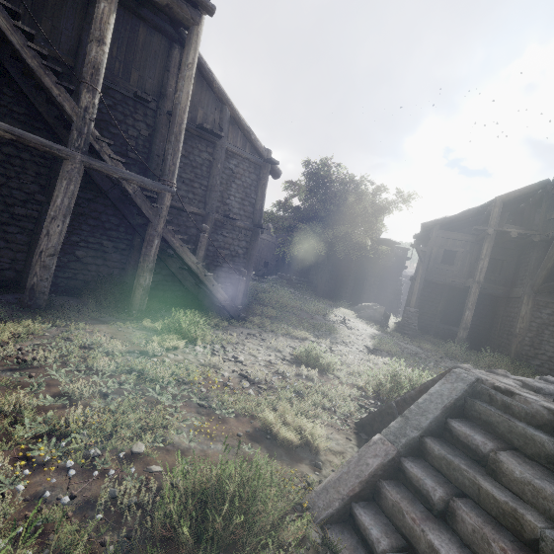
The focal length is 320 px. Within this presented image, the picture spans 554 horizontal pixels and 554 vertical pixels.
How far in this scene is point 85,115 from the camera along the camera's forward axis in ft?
24.2

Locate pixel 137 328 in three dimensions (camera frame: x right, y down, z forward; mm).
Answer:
(-3437, 1249, 7798)

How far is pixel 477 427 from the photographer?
330cm

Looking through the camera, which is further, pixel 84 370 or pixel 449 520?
pixel 84 370

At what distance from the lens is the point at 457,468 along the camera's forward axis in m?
2.90

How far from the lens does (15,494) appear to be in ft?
8.62

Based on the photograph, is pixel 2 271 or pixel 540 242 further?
pixel 540 242

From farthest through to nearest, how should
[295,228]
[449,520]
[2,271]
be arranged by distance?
[295,228]
[2,271]
[449,520]

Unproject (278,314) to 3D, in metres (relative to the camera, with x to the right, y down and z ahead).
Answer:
(0.07, 1.62, 13.92)

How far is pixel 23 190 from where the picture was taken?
8551 mm

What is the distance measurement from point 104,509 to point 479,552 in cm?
296

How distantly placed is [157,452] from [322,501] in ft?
5.95

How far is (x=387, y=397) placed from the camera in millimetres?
6730

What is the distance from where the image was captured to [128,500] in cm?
276

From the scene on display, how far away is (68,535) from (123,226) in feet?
31.1

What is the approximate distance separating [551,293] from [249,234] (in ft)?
48.2

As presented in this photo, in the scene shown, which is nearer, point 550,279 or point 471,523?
point 471,523

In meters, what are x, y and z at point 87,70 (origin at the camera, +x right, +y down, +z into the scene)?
(-4.54, -4.95, 7.31)

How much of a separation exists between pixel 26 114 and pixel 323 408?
34.6 ft

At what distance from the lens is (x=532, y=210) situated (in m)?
18.0

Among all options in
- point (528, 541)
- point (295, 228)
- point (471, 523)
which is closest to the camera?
point (528, 541)

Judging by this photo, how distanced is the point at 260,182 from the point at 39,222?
27.0 ft

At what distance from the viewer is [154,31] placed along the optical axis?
10.1 metres
